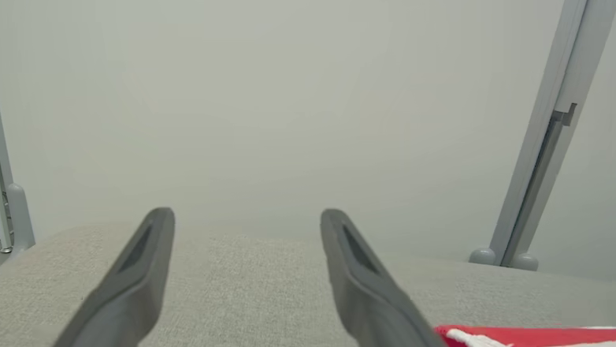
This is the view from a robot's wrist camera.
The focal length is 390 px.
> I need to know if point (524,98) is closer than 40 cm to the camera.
no
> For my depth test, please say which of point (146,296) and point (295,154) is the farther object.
point (295,154)
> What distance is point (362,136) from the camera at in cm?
68.6 cm
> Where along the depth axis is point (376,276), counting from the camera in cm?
8.2 cm
